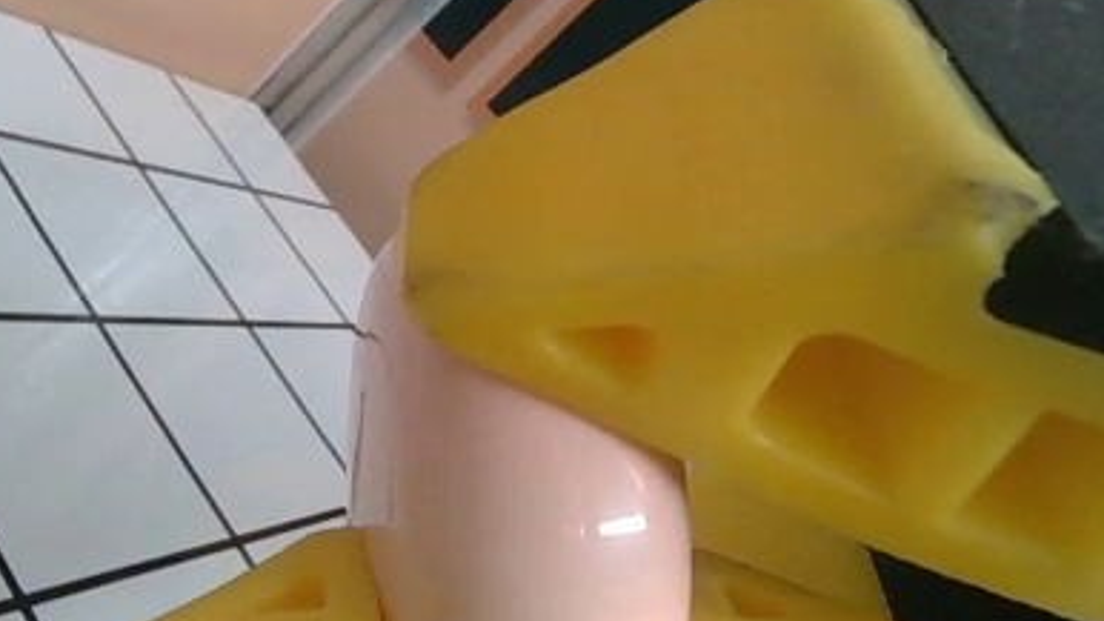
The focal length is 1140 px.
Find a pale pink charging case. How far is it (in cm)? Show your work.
Location: (527, 536)
Opposite edges: (374, 558), (687, 523)
Span in pixels = sqrt((687 - 374)^2 + (558 - 523)^2) = 315 px
Physical span: about 2.1 cm
Depth = focal length * physical span / span in pixels = 1140 * 2.1 / 315 = 7.6 cm
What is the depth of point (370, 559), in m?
0.08
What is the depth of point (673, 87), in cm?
7.6
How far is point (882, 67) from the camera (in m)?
0.07
